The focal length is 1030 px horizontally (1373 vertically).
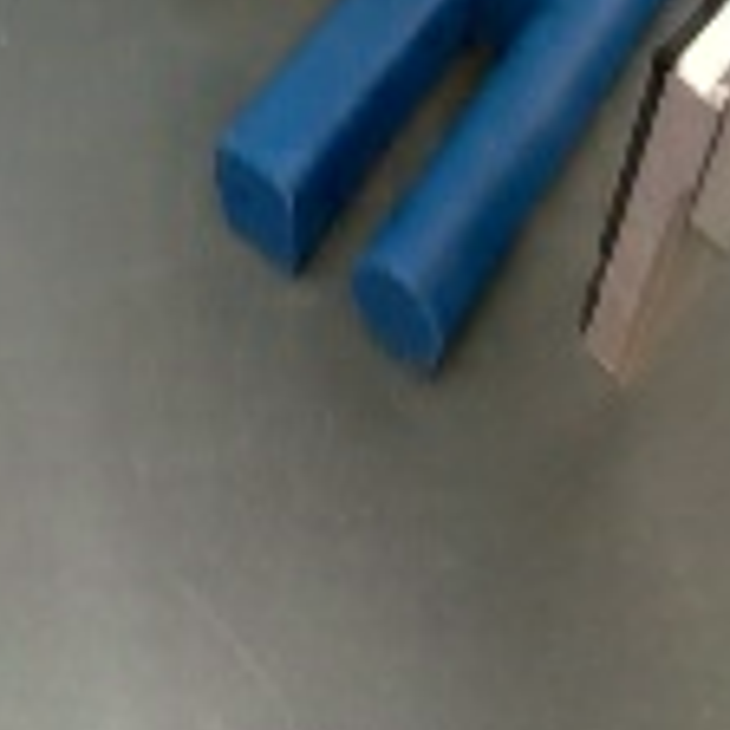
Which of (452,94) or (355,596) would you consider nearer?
(355,596)

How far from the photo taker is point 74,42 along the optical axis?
0.176 m

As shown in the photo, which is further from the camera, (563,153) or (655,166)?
(563,153)

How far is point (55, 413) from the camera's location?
142 mm

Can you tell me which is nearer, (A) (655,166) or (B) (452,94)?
(A) (655,166)

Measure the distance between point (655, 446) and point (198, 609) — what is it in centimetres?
6.3

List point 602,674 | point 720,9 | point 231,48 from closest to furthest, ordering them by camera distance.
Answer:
1. point 720,9
2. point 602,674
3. point 231,48

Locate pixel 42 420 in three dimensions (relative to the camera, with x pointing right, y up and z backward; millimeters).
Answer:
(-45, -6, -141)

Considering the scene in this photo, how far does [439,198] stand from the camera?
14.1 cm

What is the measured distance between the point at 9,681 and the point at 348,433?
0.162 feet

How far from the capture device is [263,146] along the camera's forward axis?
14.4 cm

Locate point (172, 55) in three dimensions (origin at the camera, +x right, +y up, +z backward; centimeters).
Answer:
(-3.4, 4.1, -17.5)

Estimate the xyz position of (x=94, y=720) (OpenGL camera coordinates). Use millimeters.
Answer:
(-32, -32, -123)

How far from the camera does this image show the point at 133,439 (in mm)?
141

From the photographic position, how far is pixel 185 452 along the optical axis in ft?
0.459

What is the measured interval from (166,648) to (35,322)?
0.146 feet

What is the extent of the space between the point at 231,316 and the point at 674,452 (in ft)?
0.209

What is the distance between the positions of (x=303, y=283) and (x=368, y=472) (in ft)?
0.086

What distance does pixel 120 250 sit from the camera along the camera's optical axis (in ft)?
0.509

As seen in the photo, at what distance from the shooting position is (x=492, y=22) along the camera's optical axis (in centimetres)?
16.8

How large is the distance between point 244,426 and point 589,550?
1.87 inches

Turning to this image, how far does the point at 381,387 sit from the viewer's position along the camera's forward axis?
0.475 ft

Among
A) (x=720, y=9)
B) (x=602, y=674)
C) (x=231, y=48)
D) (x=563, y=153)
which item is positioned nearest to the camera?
(x=720, y=9)
